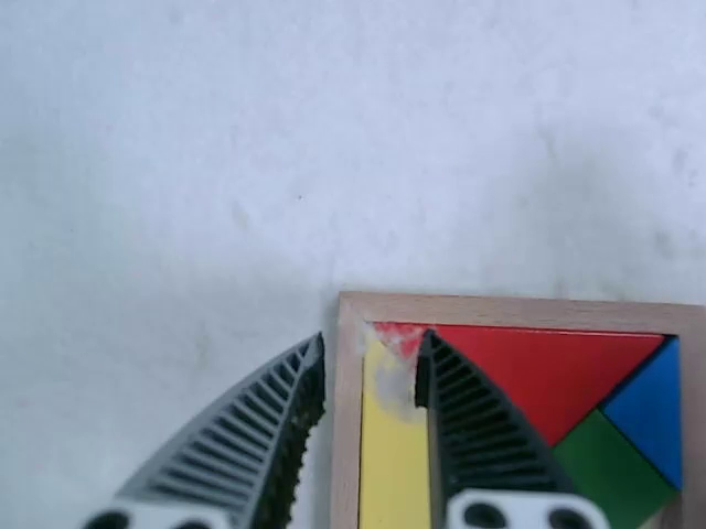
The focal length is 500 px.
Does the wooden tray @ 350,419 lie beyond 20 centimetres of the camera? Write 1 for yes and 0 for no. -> 0
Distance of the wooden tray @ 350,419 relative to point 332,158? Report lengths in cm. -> 9.0
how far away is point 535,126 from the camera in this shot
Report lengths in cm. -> 17.6
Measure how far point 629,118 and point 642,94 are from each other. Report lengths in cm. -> 1.0
